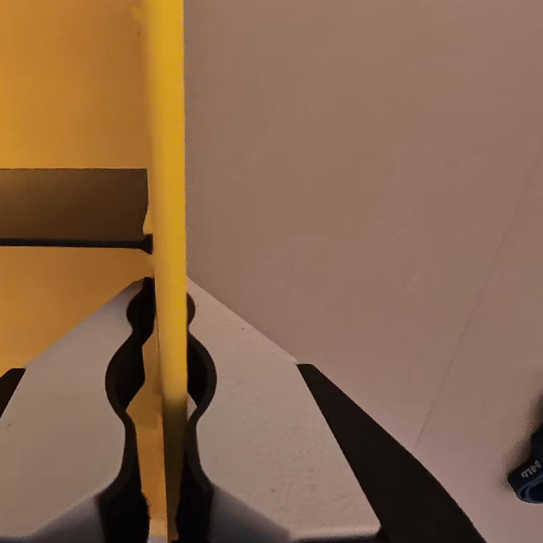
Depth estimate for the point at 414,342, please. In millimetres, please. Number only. 218
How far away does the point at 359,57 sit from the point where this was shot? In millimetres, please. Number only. 166
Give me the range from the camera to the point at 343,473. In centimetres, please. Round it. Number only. 7
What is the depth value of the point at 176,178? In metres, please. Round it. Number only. 0.09
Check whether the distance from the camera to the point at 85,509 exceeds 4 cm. Yes
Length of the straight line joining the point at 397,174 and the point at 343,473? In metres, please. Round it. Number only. 0.13
